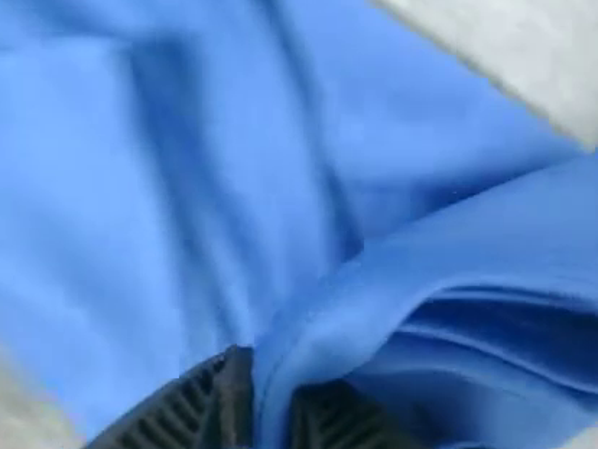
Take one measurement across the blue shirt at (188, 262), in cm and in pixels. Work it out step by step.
True size ~ 13.4 cm
Edges: (62, 403), (402, 25)
Apparent size = sqrt((402 - 62)**2 + (403 - 25)**2) = 508 px
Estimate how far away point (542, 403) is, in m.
0.160
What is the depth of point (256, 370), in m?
0.125
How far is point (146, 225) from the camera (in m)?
0.162
